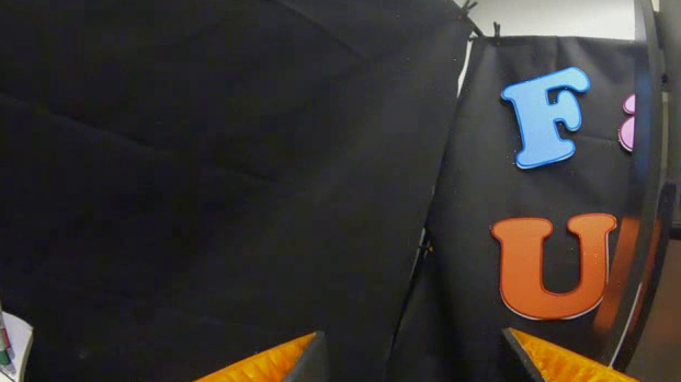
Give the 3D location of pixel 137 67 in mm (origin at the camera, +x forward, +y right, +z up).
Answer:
(480, -350, 222)

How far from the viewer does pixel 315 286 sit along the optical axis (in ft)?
2.455

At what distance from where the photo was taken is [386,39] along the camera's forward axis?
0.817m

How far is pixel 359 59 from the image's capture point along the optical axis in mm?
774

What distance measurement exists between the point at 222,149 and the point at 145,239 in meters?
0.229

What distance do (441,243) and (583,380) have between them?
0.847 metres

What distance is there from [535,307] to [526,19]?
1.829m

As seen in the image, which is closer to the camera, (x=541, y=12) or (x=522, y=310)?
(x=522, y=310)

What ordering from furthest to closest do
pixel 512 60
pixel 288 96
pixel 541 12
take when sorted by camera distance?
1. pixel 541 12
2. pixel 512 60
3. pixel 288 96

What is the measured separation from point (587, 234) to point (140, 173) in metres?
0.961

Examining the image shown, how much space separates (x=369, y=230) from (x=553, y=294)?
488mm

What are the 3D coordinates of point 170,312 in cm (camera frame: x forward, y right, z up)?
(57.7, -33.5, -25.7)

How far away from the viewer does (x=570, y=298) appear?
0.668 metres

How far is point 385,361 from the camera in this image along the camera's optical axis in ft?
2.844

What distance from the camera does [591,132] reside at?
75.3 cm

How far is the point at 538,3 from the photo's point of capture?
1.563 meters

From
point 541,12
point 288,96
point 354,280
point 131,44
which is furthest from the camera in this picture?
point 541,12

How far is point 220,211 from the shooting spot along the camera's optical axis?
2.061 ft

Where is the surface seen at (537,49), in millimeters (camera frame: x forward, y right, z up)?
(917, 617, 529)

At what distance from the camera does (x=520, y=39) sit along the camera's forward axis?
97.0 centimetres

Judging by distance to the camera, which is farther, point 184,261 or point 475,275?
point 475,275

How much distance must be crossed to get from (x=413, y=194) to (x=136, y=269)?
2.267 feet

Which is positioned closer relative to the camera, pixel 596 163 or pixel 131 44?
pixel 131 44
